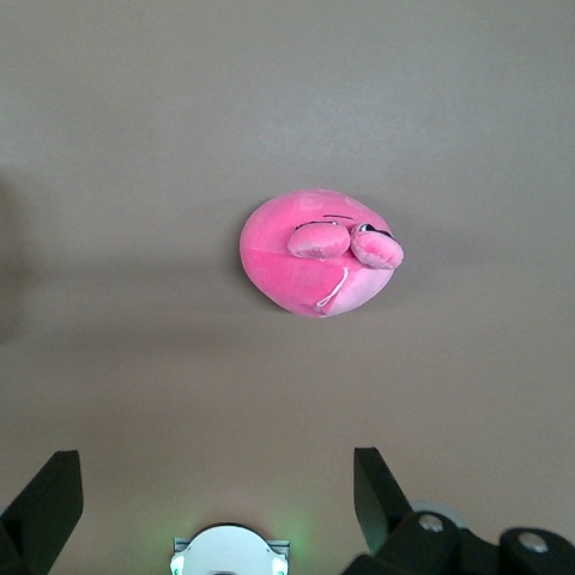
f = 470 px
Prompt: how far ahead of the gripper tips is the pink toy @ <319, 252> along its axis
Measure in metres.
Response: 0.288 metres

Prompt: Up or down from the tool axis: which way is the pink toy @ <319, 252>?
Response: Up

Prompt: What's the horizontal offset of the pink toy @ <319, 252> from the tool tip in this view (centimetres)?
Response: Right 8.1 centimetres

